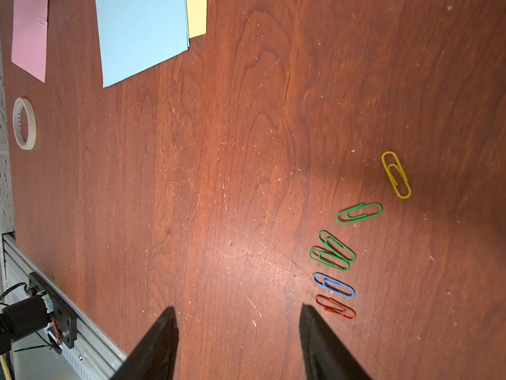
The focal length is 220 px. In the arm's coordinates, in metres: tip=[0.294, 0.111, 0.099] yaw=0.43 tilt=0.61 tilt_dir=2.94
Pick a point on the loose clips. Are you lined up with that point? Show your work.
Loose clips: pixel (334, 255)
Where the gripper would land if lowered vertically: (298, 251)
Offset right in the picture ≈ 0.026 m
Offset up in the picture ≈ 0.002 m
Picture right, in the arm's axes = (cos(yaw), sin(yaw)) = (cos(0.43), sin(0.43)) = (0.909, 0.417)
Picture up, in the arm's axes = (-sin(yaw), cos(yaw)) = (-0.417, 0.909)
Move = offset right * picture right + offset up * picture up = 0.026 * (0.909, 0.417) + 0.002 * (-0.417, 0.909) = (0.023, 0.013) m
Goal = tip + move = (0.294, 0.111) + (0.023, 0.013) = (0.317, 0.124) m
Length of the move = sqrt(0.023^2 + 0.013^2) = 0.026 m
Lined up (within 0.02 m)? 0.026 >= 0.02, so no
